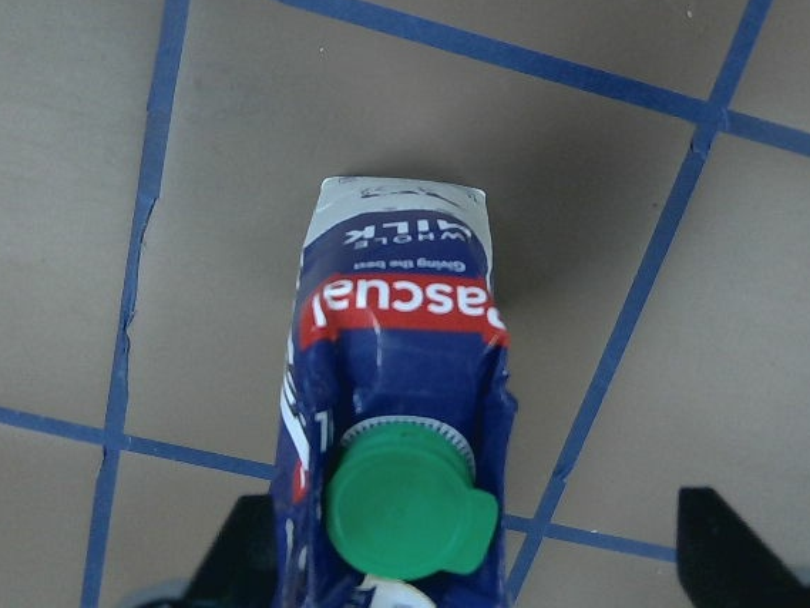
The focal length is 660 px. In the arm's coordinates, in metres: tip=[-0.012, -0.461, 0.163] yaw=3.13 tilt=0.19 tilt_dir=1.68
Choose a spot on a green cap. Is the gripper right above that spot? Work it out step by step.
Green cap: pixel (400, 511)
Where the gripper would land: (471, 504)
Error right in the picture ≈ -0.017 m
Error up in the picture ≈ 0.016 m
Picture right, in the arm's axes = (cos(yaw), sin(yaw)) = (cos(3.13), sin(3.13)) = (-1.000, 0.012)
Picture up, in the arm's axes = (-sin(yaw), cos(yaw)) = (-0.012, -1.000)
Move = error right · picture right + error up · picture up = -0.017 · (-1.000, 0.012) + 0.016 · (-0.012, -1.000) = (0.017, -0.016) m
New position = tip + move = (-0.012, -0.461) + (0.017, -0.016) = (0.005, -0.477) m
Distance to move = √(0.017² + (-0.016)²) = 0.023 m
Lined up (within 0.02 m)? 0.023 ≥ 0.02, so no
